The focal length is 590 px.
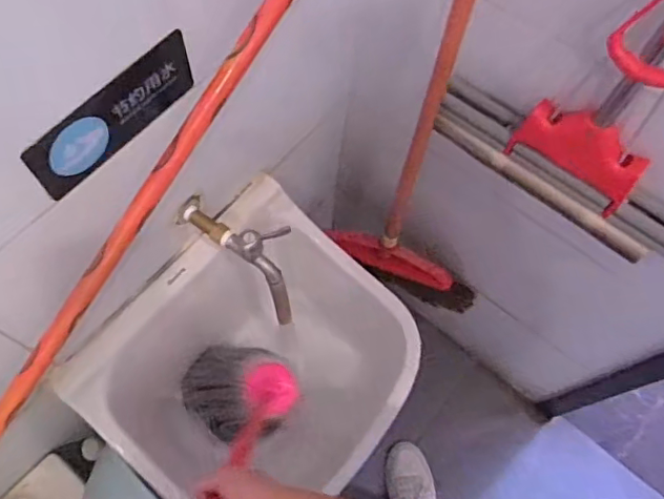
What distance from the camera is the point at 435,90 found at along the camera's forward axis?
706 mm

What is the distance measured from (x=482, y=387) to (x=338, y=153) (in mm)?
576

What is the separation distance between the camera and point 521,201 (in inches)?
35.72

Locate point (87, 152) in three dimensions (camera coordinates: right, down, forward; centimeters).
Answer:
(-21.5, -8.5, 50.3)

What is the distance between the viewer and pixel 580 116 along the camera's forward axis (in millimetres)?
648

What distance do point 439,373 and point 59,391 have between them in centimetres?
82.6

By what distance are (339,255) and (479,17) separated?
367 mm

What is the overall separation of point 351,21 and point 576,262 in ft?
1.70

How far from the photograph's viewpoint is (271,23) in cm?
51.5

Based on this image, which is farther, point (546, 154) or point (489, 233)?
point (489, 233)

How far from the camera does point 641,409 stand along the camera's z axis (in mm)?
1282

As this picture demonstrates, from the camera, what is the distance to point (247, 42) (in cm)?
52.0

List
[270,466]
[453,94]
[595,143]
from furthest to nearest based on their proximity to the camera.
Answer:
1. [270,466]
2. [453,94]
3. [595,143]

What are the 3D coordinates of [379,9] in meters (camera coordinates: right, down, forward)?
(0.058, -0.297, 0.733)

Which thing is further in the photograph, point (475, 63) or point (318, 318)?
point (318, 318)

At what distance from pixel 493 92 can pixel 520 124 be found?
4.8cm

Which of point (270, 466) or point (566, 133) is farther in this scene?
point (270, 466)

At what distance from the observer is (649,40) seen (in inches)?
21.08

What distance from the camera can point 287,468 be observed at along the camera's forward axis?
98.5 cm

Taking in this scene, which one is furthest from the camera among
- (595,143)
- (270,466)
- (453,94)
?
(270,466)

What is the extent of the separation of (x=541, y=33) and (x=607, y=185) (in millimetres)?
181

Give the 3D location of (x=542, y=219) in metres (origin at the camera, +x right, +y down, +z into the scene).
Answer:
(0.312, -0.046, 0.913)

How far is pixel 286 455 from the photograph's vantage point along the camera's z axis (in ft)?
3.24
